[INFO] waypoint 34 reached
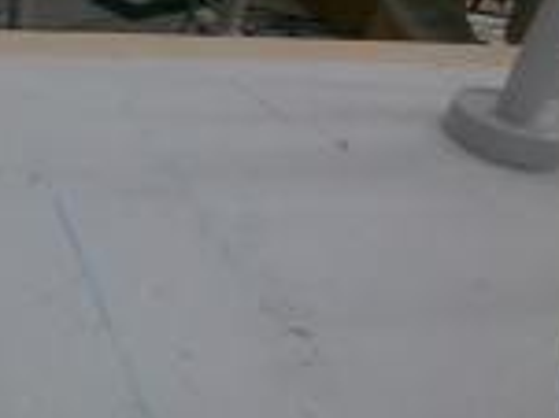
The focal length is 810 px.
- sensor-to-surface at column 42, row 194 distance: 11.4 inches.
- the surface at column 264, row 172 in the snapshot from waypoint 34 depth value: 13.6 inches.
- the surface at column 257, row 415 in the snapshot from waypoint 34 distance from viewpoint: 8.8 inches.
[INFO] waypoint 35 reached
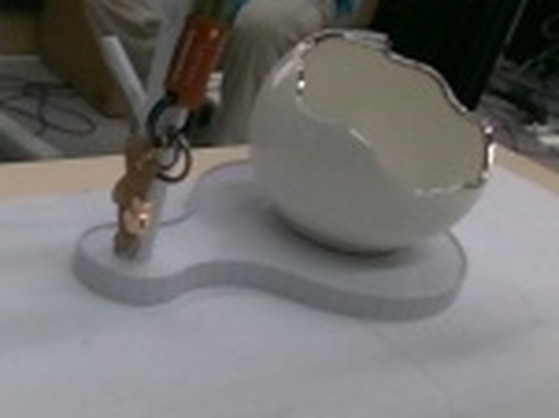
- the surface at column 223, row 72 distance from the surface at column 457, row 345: 46.3 inches.
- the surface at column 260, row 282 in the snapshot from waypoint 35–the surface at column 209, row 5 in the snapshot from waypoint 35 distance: 6.1 inches.
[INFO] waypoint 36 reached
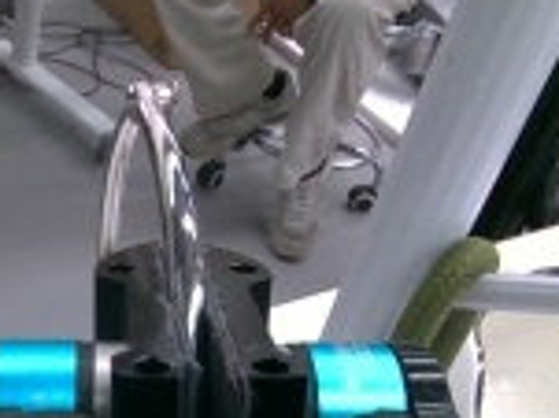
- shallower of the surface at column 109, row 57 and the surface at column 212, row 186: The surface at column 212, row 186.
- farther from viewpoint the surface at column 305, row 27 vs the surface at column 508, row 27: The surface at column 305, row 27.
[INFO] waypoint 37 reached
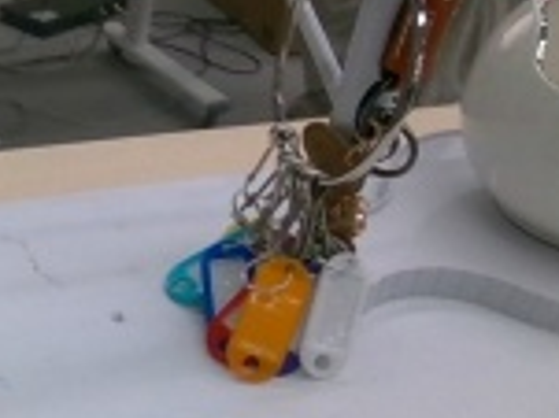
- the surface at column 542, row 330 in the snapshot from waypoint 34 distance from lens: 11.7 inches.
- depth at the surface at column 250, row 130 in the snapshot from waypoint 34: 14.7 inches.
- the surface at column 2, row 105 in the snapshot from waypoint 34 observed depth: 13.4 inches.
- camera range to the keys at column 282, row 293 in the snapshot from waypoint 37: 12.0 inches.
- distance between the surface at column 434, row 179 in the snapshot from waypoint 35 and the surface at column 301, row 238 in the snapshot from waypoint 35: 3.5 inches.
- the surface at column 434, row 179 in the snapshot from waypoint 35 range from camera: 20.0 inches.
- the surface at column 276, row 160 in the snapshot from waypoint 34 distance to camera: 14.0 inches.
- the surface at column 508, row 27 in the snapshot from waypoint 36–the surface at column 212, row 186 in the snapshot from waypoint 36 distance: 65.2 inches.
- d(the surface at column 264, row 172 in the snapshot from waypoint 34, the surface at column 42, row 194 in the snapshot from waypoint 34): 3.9 inches.
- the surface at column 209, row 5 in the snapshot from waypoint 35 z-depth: 13.6 inches.
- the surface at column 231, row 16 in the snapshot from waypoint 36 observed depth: 59.3 inches.
